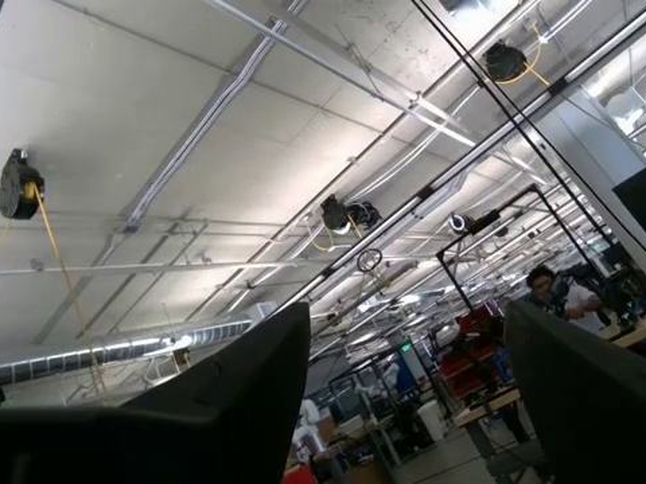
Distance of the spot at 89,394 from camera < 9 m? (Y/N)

Y

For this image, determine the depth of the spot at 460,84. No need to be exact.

3.4 m from the camera.

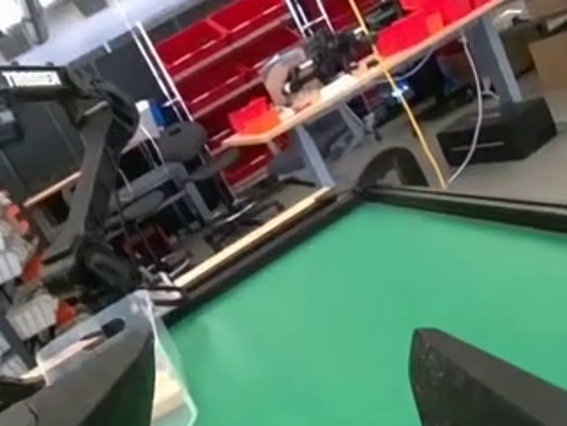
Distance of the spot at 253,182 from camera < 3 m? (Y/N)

N

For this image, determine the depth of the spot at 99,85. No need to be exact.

0.8 m from the camera.

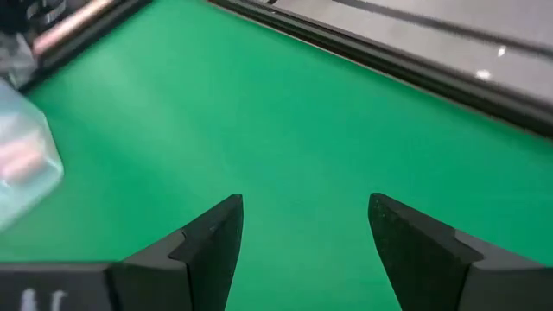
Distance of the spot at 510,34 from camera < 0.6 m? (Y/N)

N

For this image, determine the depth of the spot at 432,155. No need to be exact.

0.2 m from the camera.

